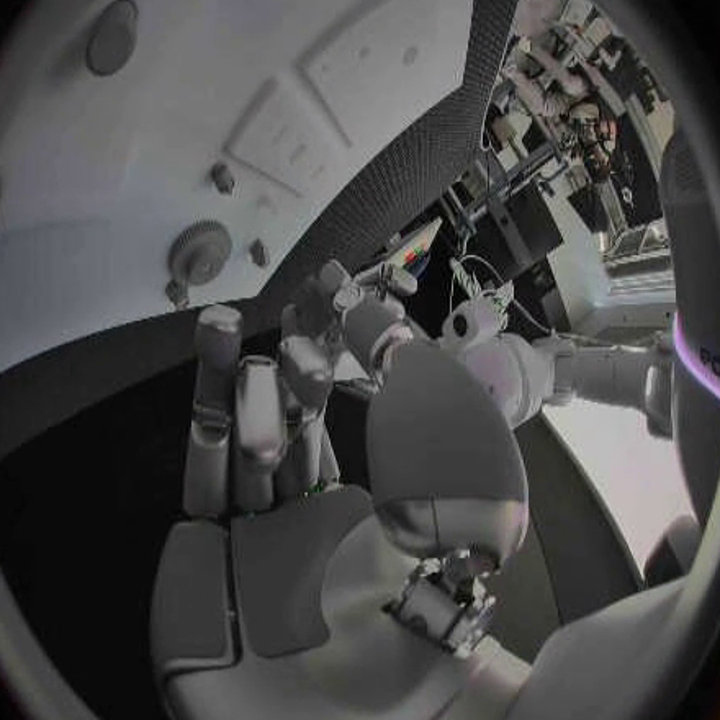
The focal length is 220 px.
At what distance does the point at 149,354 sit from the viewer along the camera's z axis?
205 millimetres

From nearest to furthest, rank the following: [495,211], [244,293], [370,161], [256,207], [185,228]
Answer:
[185,228], [256,207], [370,161], [244,293], [495,211]

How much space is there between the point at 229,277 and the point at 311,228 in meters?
0.13

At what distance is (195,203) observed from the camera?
0.12m

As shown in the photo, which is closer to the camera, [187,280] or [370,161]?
[187,280]

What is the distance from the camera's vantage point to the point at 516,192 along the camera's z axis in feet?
2.89

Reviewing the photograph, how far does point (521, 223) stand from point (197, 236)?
129.8cm

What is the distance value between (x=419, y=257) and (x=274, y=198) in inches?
68.60

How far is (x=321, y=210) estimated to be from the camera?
0.26 metres

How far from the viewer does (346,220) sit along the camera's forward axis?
13.39 inches

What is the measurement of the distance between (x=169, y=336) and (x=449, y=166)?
0.56 meters

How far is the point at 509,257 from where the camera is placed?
0.95 m

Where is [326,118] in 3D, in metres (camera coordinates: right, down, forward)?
(-0.024, -0.155, 0.135)

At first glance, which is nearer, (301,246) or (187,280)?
(187,280)

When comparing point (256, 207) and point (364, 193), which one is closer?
point (256, 207)

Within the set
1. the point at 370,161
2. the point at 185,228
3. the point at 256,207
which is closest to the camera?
the point at 185,228

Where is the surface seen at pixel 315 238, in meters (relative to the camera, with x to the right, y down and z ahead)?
(-0.069, -0.154, 0.322)

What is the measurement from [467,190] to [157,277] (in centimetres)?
249.0

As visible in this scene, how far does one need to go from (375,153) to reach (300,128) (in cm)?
13.0

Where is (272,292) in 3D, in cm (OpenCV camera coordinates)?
(-15.8, -10.0, 37.5)

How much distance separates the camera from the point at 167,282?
15.3cm

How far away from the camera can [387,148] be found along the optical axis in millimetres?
228

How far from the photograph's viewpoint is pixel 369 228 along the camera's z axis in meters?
0.44
